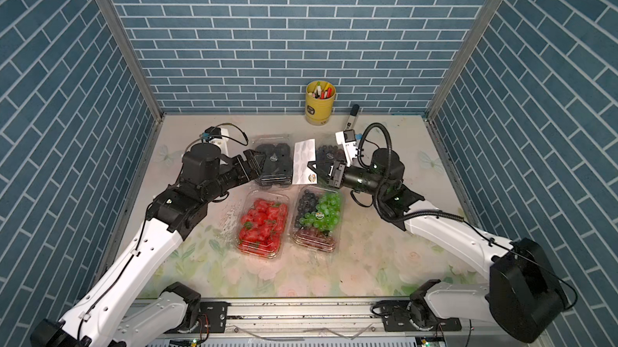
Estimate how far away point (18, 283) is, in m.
0.607
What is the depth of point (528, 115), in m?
0.779
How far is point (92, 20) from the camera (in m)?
0.856
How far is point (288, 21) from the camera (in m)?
0.956
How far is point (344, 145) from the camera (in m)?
0.709
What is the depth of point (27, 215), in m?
0.629
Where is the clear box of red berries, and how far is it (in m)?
(262, 220), 0.870 m
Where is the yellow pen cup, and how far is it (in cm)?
(321, 98), 109.4 cm
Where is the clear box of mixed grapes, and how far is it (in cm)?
(318, 213), 85.1 cm
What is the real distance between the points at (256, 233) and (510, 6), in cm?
101.2
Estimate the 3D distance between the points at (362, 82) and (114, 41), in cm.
90.9
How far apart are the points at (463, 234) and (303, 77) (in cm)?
78.7
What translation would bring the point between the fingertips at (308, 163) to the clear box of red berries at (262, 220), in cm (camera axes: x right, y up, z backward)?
-13.1, -18.1, -11.4
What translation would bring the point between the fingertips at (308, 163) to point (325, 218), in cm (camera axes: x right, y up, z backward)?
5.8, -17.0, -9.5
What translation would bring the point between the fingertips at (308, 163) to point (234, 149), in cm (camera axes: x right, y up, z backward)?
-17.6, 4.1, 10.8
